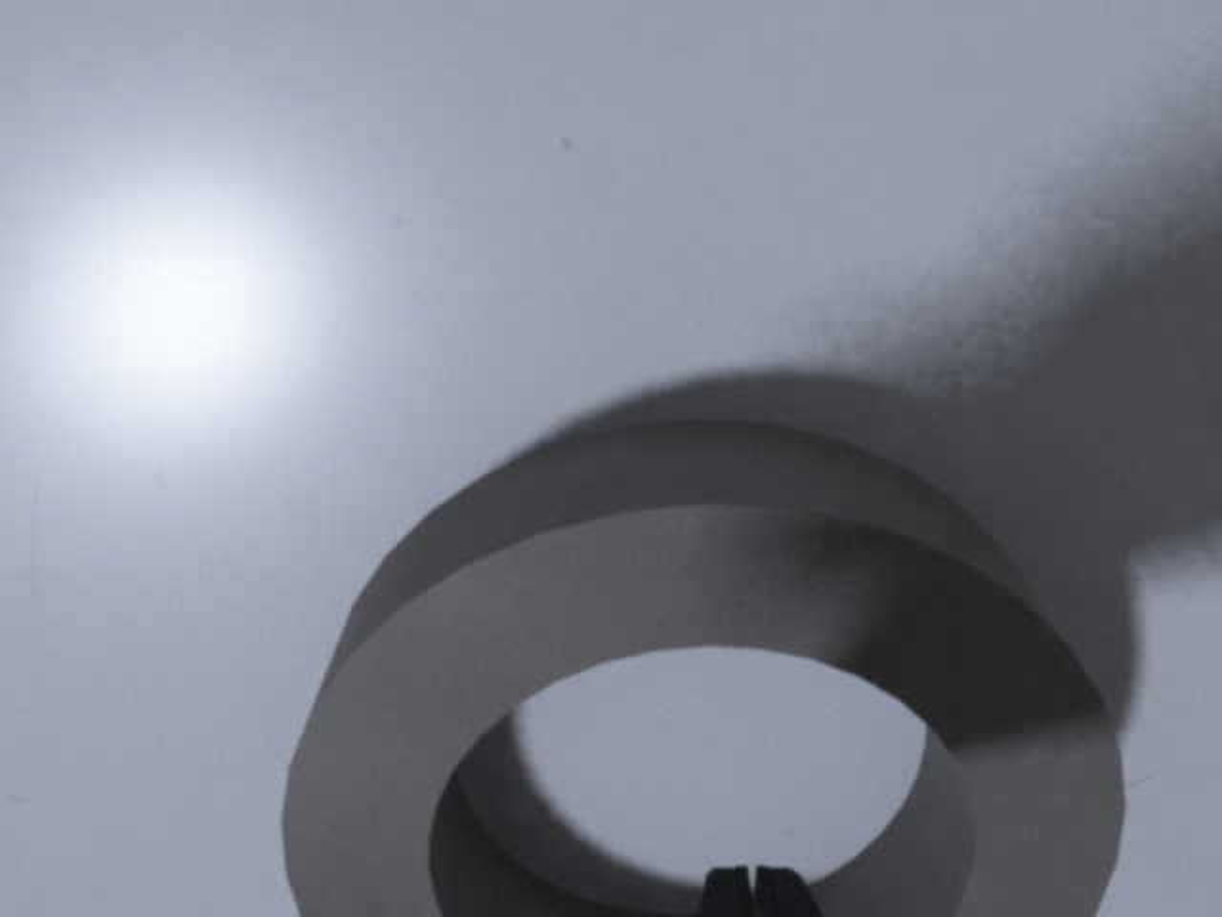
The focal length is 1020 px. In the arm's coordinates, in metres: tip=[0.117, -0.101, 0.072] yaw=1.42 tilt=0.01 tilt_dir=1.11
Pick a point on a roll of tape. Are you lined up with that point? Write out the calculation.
Roll of tape: pixel (703, 574)
Spot straight below the gripper: (718, 676)
Offset right in the picture ≈ -0.006 m
Offset up in the picture ≈ 0.033 m
Picture right, in the arm's axes = (cos(yaw), sin(yaw)) = (cos(1.42), sin(1.42)) = (0.150, 0.989)
Picture up, in the arm's axes = (-sin(yaw), cos(yaw)) = (-0.989, 0.150)
Move = offset right × picture right + offset up × picture up = -0.006 × (0.150, 0.989) + 0.033 × (-0.989, 0.150) = (-0.034, -0.001) m
Goal = tip + move = (0.117, -0.101) + (-0.034, -0.001) = (0.083, -0.102) m
Length of the move = √((-0.034)² + (-0.001)²) = 0.034 m
Lined up (within 0.02 m)? 0.034 ≥ 0.02, so no
